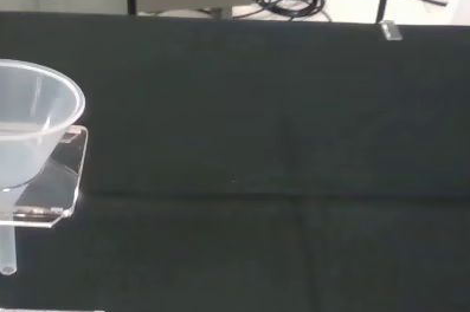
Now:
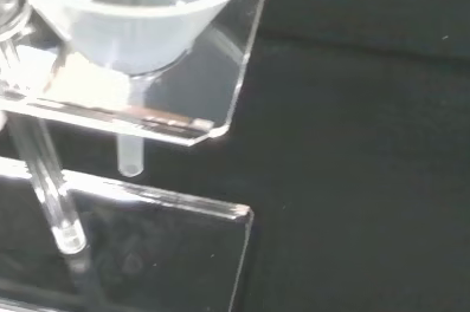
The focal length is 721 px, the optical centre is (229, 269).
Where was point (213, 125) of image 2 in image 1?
[64, 209]
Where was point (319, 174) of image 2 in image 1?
[156, 283]
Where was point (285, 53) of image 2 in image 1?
[118, 205]
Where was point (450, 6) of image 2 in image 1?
[234, 162]
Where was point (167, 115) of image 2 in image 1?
[31, 208]
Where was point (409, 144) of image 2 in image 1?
[220, 254]
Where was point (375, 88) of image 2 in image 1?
[189, 220]
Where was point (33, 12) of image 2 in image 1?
out of view
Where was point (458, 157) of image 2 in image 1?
[257, 258]
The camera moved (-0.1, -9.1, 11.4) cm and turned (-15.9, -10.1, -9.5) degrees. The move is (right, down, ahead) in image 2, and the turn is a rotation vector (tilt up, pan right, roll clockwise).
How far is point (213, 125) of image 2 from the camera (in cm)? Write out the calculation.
Same point in image 1: (64, 209)
Lens distortion: small
With the camera's turn undone = (64, 209) rotated by (15.9, 10.1, 9.5) degrees = (217, -16)
Disparity in y = -16 - 125 = -141 px
Pixels from centre = -16 - 269 = -285 px
Depth = (focal length · move down - pixels from centre · move ahead) / disparity = (721 · (-9.1) - (-285) · 11.4) / (-141) = (-6561.1 - (-3249)) / (-141) = -3312.1 / (-141) = 23.5 cm
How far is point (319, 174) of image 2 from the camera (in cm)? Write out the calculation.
Same point in image 1: (156, 283)
Lens distortion: small
With the camera's turn undone = (156, 283) rotated by (15.9, 10.1, 9.5) degrees = (299, 77)
Disparity in y = 77 - 174 = -97 px
Pixels from centre = 77 - 269 = -192 px
Depth = (focal length · move down - pixels from centre · move ahead) / disparity = (721 · (-9.1) - (-192) · 11.4) / (-97) = (-6561.1 - (-2188.8)) / (-97) = -4372.3 / (-97) = 45.1 cm
